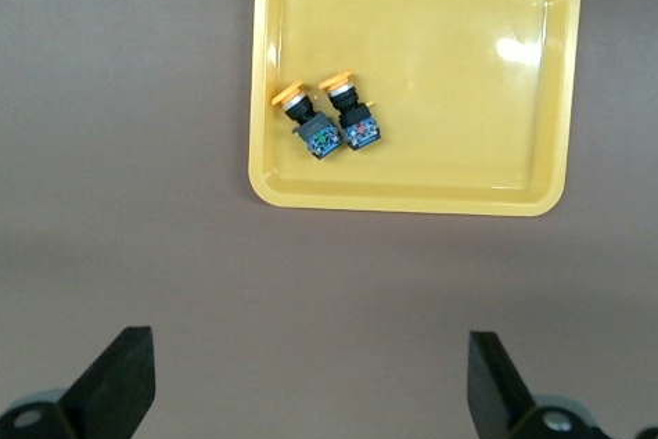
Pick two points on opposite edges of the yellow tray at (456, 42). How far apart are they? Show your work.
True size ≈ 33.9 cm
Edge pixels: (252, 73), (571, 92)
Size in the image = √((571 - 252)² + (92 - 73)²) = 320 px
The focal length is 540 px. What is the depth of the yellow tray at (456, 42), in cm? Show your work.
Distance from the camera = focal length × true size / size in the image = 540 × 33.9 / 320 = 57.2 cm
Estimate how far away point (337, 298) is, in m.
0.599
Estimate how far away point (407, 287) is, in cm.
60.2
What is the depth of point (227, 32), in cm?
56.6
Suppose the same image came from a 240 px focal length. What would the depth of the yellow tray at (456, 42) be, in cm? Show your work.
Distance from the camera = focal length × true size / size in the image = 240 × 33.9 / 320 = 25.4 cm
